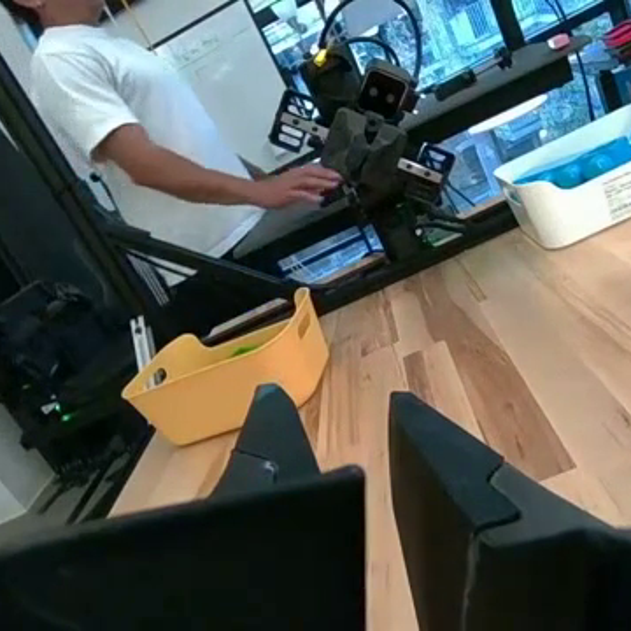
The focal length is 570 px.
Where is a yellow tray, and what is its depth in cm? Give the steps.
Position in the image: (197, 405)
Endpoints: (138, 411), (322, 338)
Apparent size = sqrt((322 - 138)^2 + (411 - 338)^2) = 198 px
Real size ≈ 20.1 cm
Distance = focal length * real size / apparent size = 570 * 20.1 / 198 = 57.9 cm
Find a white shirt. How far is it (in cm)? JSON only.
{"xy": [107, 86], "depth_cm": 105.5}
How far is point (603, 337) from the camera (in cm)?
42.9
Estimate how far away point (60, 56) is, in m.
1.02
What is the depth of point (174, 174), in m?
1.05
